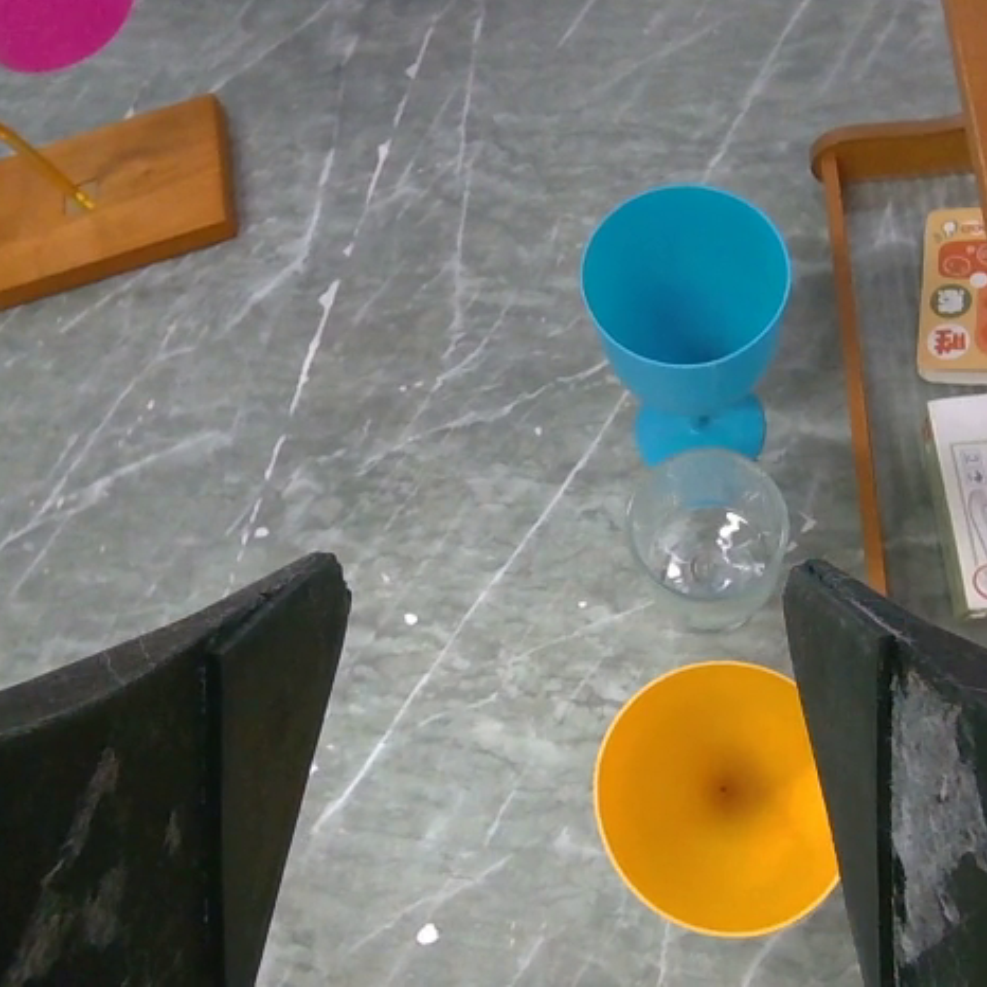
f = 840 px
To center on the orange cup @ (x=719, y=797), the arm must translate right.
Compared with the fingertips, the blue cup @ (x=687, y=286) sits off to the side by 45 mm to the right.
